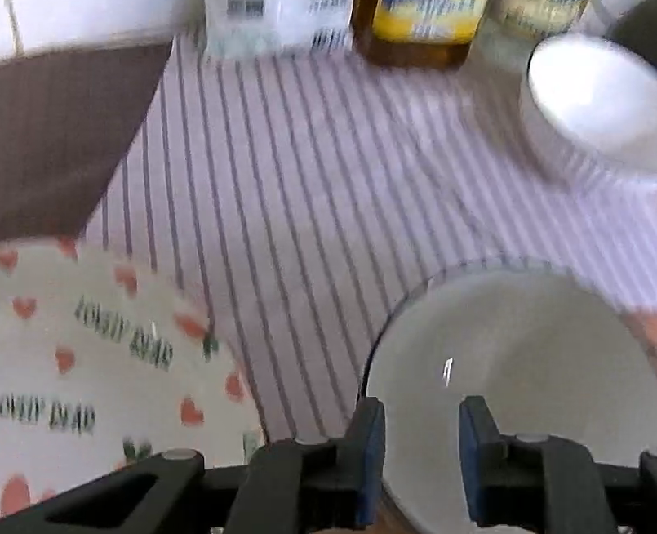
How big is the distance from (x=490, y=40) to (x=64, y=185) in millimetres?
303

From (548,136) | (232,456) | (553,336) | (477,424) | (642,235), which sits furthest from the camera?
(642,235)

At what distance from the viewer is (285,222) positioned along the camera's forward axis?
33.1cm

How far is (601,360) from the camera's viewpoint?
7.40 inches

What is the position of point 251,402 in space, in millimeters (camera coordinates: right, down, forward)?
(-31, 53, 235)

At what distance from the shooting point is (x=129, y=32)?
39.2cm

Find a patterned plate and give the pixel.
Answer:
(26, 385)

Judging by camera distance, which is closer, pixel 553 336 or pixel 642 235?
pixel 553 336

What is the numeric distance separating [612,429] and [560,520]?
0.125 metres

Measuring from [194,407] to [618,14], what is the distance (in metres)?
0.477

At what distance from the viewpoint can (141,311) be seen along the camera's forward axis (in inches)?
10.08

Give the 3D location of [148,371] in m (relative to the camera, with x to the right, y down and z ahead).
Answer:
(-0.079, 0.045, 0.255)

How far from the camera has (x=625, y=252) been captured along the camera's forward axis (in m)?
0.349

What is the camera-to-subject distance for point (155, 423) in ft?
0.812

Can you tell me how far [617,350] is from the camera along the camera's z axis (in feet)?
0.615

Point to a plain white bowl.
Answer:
(532, 370)

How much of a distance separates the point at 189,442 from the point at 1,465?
90 mm

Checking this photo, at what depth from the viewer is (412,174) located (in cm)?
35.8

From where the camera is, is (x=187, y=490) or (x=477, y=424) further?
(x=477, y=424)

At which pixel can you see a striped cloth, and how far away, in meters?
(326, 191), 0.344 meters
